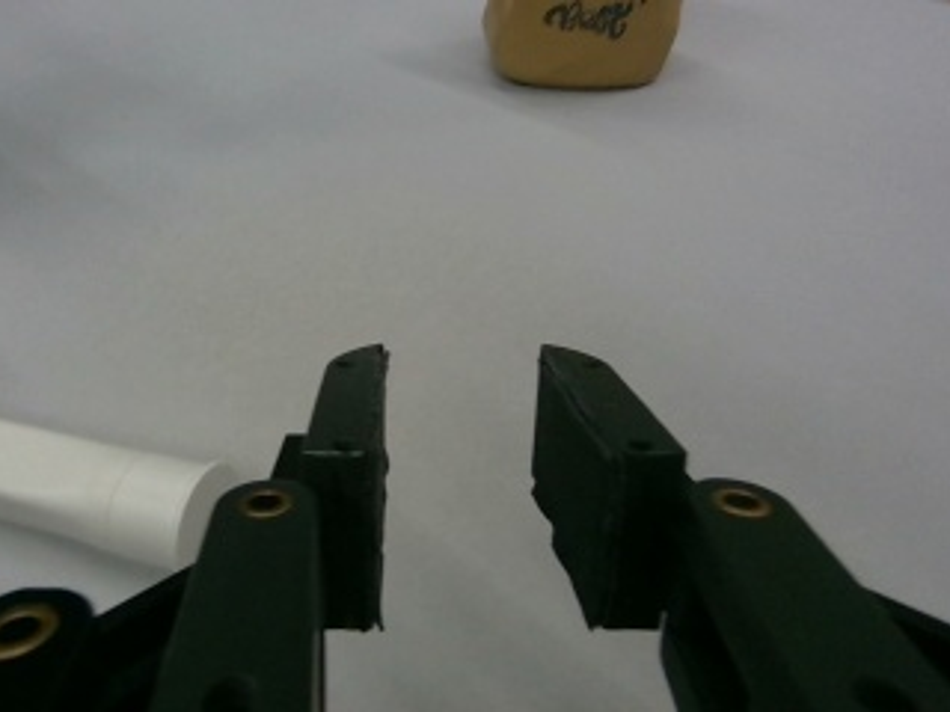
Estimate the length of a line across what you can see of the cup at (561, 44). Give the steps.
Physical size ≈ 7.6 cm
Edge pixels: (488, 44), (672, 44)
Size in pixels = 672 − 488 = 184 px
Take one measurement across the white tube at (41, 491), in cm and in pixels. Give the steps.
Physical size ≈ 2.2 cm
Edge pixels: (34, 530), (54, 431)
Size in pixels = √((54 − 34)² + (530 − 431)²) = 101 px
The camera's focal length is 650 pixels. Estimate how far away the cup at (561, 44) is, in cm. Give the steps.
Distance = focal length × physical size / size in pixels = 650 × 7.6 / 184 = 26.8 cm
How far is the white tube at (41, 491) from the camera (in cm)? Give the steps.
Distance = focal length × physical size / size in pixels = 650 × 2.2 / 101 = 14.2 cm
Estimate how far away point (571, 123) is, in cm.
26.5
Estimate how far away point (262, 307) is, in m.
0.206
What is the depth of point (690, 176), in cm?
23.7
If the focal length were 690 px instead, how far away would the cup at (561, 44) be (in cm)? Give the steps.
Distance = focal length × physical size / size in pixels = 690 × 7.6 / 184 = 28.5 cm
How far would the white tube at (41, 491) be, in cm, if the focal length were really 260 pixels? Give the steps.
Distance = focal length × physical size / size in pixels = 260 × 2.2 / 101 = 5.7 cm
